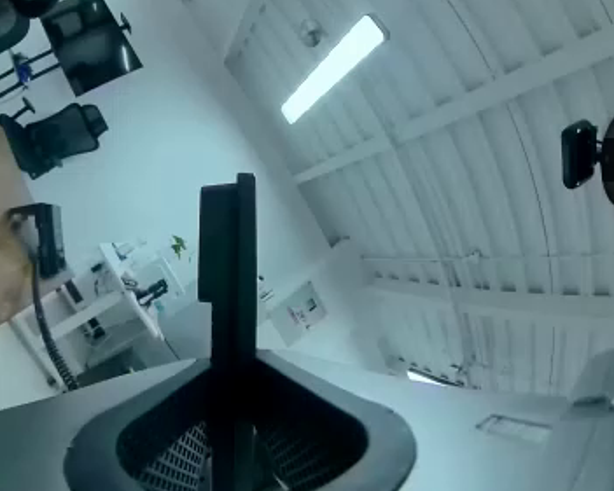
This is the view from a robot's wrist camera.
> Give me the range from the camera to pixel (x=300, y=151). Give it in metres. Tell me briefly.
That's 2.81 metres.
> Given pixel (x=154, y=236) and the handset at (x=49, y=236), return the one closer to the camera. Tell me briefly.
I'd say the handset at (x=49, y=236).
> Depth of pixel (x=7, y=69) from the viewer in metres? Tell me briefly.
Around 1.13 metres.
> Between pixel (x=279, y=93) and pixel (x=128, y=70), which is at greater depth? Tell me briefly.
Pixel (x=279, y=93) lies farther out.
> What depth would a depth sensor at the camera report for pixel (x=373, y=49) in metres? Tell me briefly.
1.24 metres or so.
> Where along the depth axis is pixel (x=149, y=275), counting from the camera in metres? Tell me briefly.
About 1.34 metres from the camera.
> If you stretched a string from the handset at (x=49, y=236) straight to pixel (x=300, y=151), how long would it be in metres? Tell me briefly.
My estimate is 2.64 metres.
